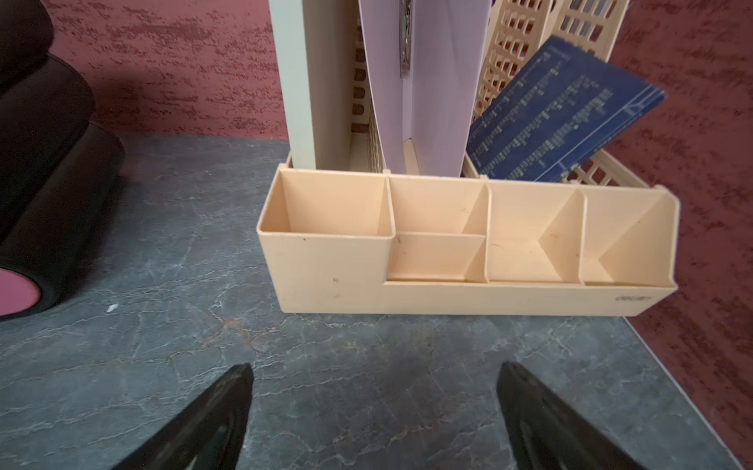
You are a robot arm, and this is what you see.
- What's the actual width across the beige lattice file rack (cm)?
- Approx. 10.7 cm
